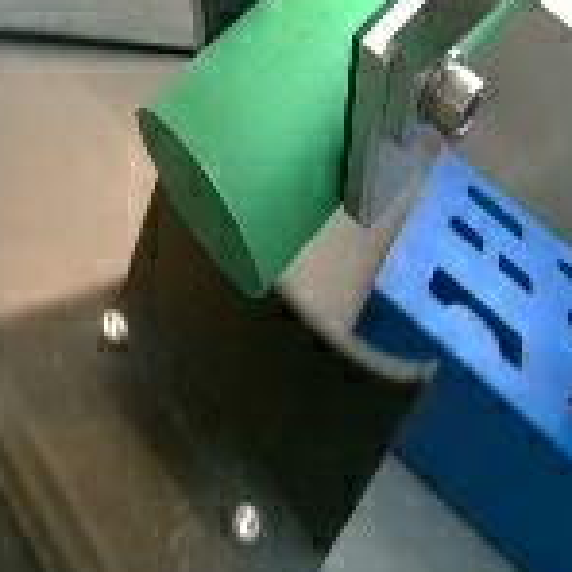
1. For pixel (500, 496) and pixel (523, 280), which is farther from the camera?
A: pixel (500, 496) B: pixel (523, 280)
B
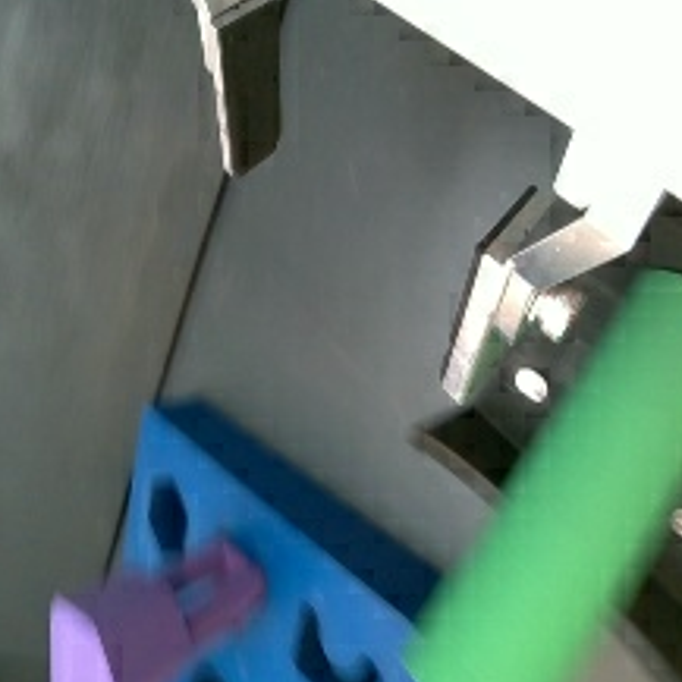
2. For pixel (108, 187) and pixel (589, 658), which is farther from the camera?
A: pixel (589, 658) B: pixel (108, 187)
B
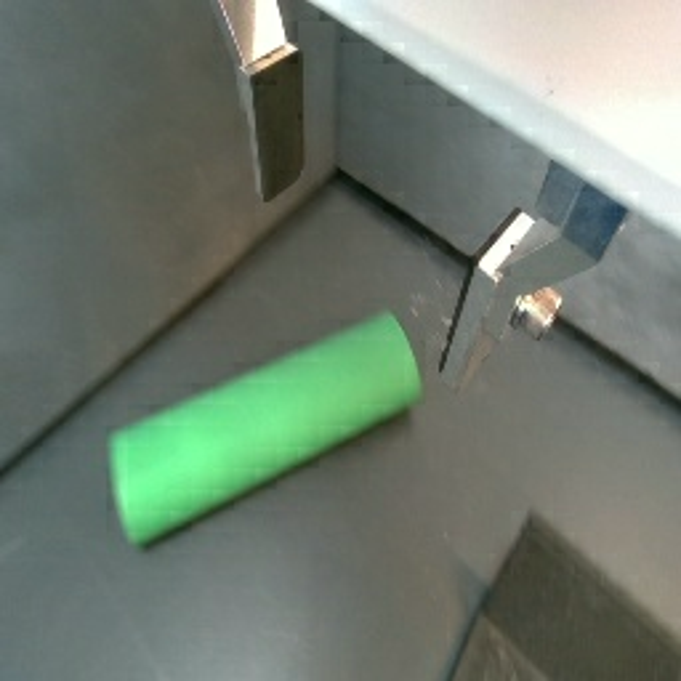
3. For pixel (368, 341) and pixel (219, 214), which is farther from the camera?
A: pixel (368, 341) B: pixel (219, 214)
B
